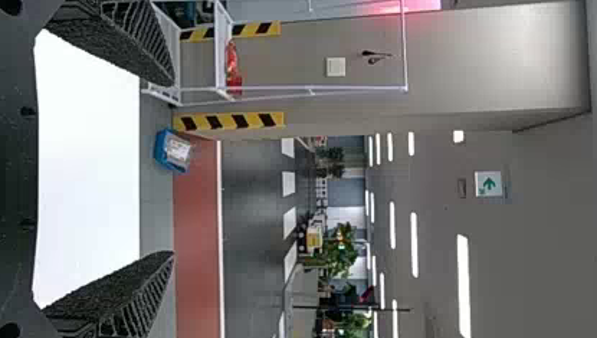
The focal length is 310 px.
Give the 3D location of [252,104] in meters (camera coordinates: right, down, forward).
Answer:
(-0.316, -0.445, 2.145)

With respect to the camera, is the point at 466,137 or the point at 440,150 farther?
the point at 440,150

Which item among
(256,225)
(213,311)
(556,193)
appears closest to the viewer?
(556,193)

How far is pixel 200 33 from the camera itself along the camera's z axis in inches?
86.63

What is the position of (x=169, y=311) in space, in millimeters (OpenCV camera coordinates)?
(-883, 973, 2115)

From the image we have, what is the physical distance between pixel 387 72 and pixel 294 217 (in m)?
6.824

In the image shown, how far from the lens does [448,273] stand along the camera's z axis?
14.533 ft

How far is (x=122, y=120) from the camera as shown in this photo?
1.636 ft

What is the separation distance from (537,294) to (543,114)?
1442 mm

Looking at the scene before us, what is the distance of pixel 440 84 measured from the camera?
199.1 cm

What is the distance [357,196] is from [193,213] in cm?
1019.4

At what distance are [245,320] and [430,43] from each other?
3.602 m

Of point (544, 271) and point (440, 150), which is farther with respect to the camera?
point (440, 150)

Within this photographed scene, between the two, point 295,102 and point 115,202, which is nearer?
point 115,202

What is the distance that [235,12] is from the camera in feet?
7.208

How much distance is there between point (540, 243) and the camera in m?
2.393

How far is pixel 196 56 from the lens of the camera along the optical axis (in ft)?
7.236

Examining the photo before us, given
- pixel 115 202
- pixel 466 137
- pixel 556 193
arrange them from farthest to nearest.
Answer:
1. pixel 466 137
2. pixel 556 193
3. pixel 115 202

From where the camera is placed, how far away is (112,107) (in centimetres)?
47.5

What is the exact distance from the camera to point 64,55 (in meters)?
0.392

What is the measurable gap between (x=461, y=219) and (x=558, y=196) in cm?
179.6

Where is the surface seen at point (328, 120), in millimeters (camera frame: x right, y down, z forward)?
(203, -329, 2096)

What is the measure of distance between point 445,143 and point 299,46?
10.202 ft
